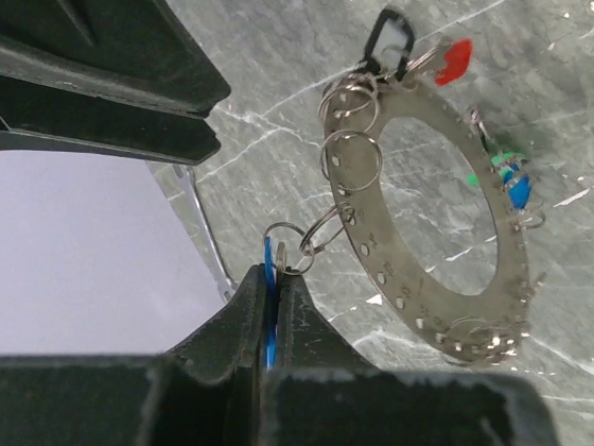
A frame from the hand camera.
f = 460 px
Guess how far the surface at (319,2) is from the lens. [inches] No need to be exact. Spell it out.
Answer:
Fifteen inches
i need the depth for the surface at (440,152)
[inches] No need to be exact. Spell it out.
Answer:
Fourteen inches
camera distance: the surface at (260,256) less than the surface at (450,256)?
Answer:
No
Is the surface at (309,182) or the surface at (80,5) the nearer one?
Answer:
The surface at (80,5)
